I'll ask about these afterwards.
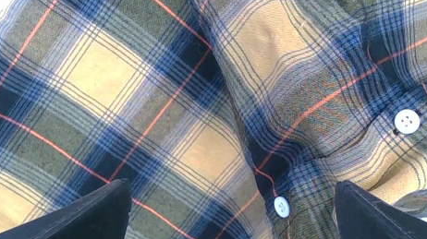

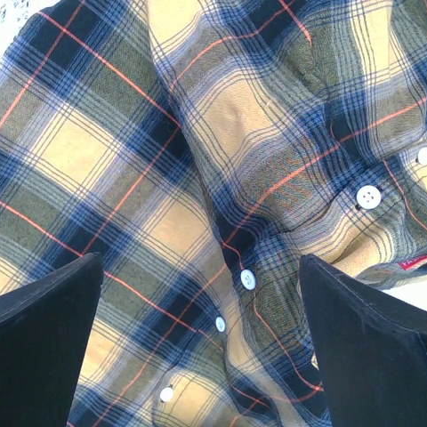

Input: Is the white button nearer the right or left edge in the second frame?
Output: right
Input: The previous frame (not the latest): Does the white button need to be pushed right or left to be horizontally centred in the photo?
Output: left
